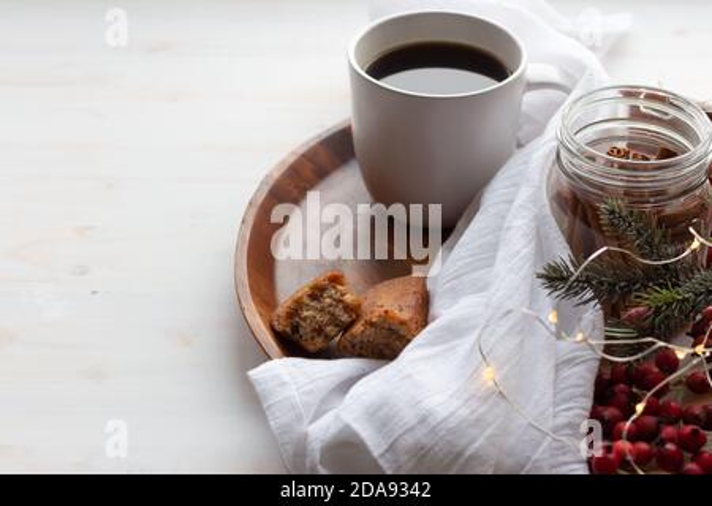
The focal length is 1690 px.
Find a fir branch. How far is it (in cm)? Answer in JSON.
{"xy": [594, 280], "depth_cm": 79.1}
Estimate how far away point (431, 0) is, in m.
0.952
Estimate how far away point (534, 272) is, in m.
0.814
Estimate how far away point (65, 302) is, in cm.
87.8
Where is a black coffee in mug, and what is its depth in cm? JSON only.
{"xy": [439, 68], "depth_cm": 89.3}
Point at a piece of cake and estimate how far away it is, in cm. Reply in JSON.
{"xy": [317, 312], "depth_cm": 81.3}
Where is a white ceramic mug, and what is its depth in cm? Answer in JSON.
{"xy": [435, 122], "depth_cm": 84.4}
